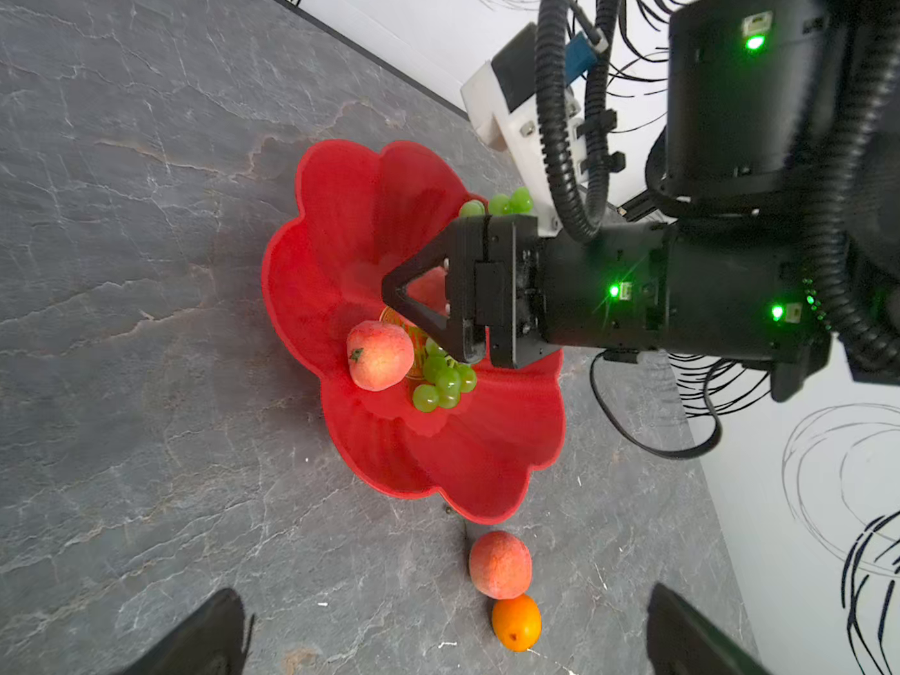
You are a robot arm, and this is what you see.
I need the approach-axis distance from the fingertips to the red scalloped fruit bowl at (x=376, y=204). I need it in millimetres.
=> 268 millimetres
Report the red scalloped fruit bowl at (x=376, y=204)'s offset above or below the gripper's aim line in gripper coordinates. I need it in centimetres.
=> up by 3.9 centimetres
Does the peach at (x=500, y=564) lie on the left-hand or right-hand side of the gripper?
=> right
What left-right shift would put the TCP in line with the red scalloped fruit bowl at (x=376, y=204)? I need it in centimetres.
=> left by 5.1 centimetres
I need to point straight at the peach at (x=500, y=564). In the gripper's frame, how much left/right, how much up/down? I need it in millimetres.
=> right by 35 millimetres and down by 149 millimetres
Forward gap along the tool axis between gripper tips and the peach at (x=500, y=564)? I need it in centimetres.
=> 13.0 centimetres
